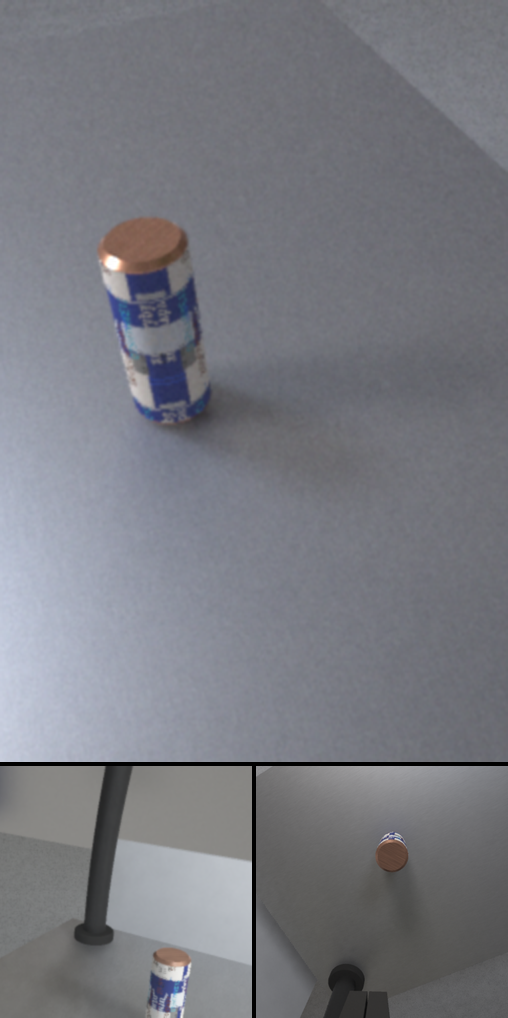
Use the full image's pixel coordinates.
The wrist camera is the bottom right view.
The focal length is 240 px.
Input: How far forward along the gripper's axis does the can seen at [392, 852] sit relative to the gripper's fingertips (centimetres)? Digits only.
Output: 29.5
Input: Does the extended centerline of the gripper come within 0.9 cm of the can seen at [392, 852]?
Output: No
